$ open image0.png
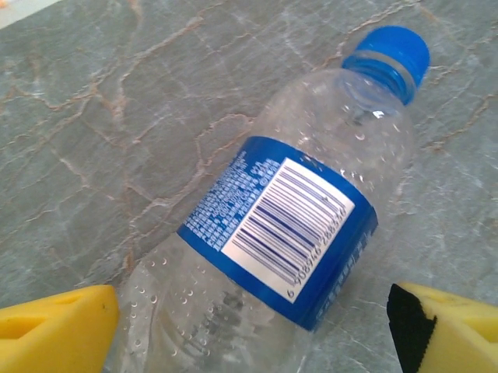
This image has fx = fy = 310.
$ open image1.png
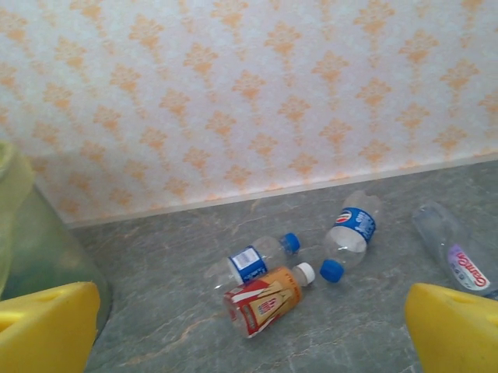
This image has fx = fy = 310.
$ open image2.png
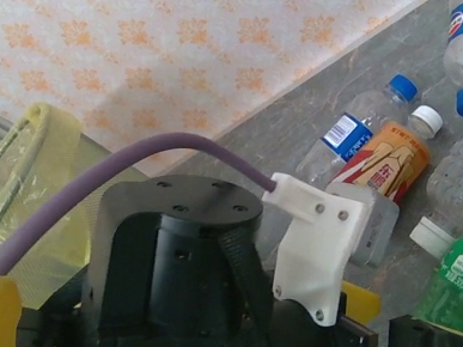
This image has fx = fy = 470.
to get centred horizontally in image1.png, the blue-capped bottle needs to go left.
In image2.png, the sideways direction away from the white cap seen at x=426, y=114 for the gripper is left.
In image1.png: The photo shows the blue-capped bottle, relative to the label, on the right.
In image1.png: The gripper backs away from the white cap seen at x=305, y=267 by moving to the left.
